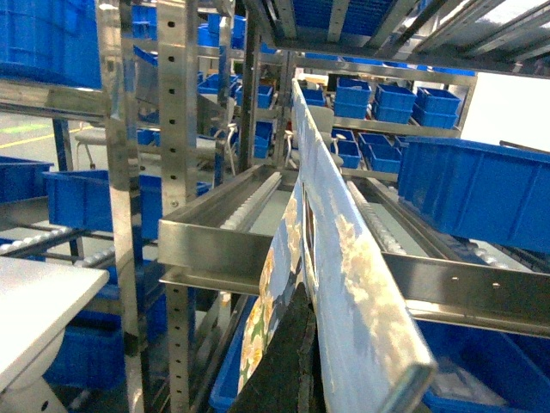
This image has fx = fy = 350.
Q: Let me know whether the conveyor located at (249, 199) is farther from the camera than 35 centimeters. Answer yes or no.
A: yes
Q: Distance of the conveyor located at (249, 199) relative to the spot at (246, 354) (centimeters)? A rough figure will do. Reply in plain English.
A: Estimated: 70 centimeters.
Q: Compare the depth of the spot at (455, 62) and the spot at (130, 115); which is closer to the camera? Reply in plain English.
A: The closer one is the spot at (130, 115).
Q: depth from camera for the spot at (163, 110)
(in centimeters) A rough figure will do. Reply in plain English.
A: The depth is 57 centimeters.
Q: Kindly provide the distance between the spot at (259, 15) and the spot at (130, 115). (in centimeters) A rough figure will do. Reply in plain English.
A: They're about 55 centimeters apart.
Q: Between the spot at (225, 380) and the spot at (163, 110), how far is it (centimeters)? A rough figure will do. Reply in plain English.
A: About 57 centimeters.
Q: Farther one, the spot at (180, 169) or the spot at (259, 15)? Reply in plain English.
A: The spot at (259, 15) is the farther one.
